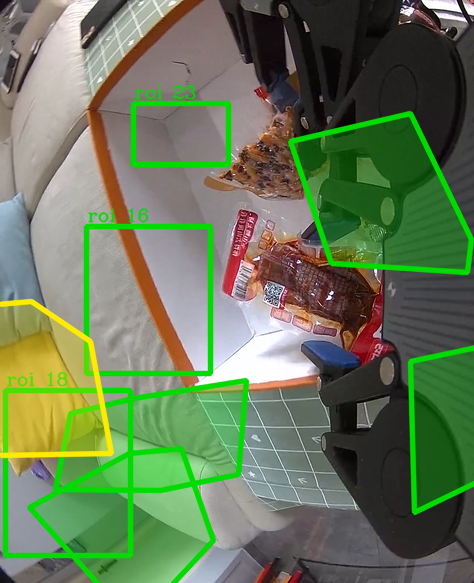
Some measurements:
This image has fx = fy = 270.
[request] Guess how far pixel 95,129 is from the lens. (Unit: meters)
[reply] 0.199m from the camera.
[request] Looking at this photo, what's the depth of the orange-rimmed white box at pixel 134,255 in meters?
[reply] It's about 0.209m away.
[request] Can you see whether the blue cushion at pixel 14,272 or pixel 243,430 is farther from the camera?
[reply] The blue cushion at pixel 14,272, I'd say.
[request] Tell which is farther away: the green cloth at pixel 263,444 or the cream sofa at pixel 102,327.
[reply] The farther one is the cream sofa.
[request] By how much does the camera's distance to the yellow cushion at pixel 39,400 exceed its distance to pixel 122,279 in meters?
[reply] Around 0.197m, I think.
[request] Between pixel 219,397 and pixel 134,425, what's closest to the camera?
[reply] Pixel 219,397 is closer.
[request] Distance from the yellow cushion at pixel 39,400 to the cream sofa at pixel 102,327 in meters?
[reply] It's about 0.470m.
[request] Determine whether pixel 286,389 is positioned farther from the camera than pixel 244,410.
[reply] No
